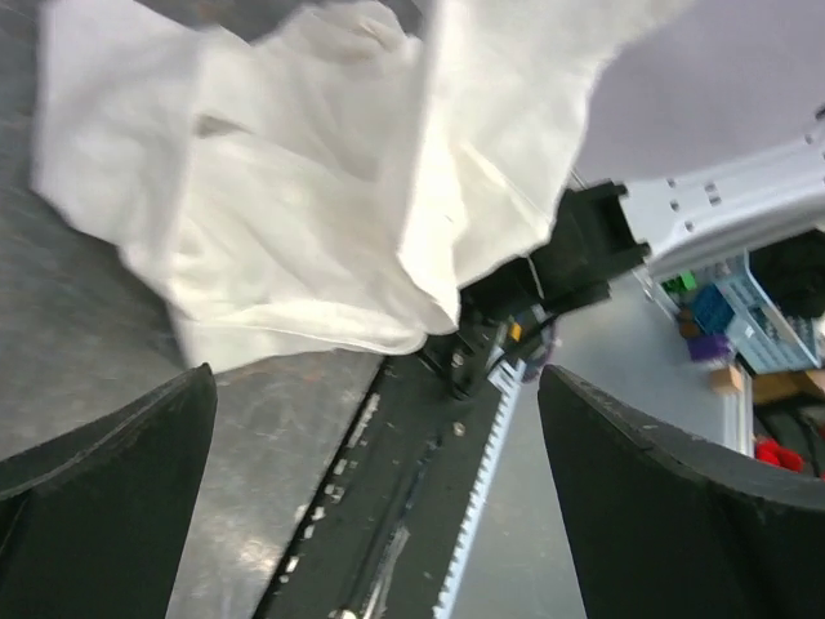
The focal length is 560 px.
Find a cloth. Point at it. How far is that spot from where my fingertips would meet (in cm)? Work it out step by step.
Where the fingertips would meet: at (376, 381), depth: about 14.9 cm
Cloth: at (342, 239), depth: about 33.4 cm
Ahead = object depth - fingertip depth = 33.4 - 14.9 = 18.5 cm
Right of the fingertips: about -2.3 cm
Down from the fingertips: about -6.2 cm
Straight-line distance = sqrt(ahead^2 + right^2 + down^2) = sqrt(18.5^2 + (-2.3)^2 + (-6.2)^2) = 19.6 cm
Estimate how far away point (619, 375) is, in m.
0.631
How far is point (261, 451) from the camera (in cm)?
33.4
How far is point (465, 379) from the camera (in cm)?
45.5
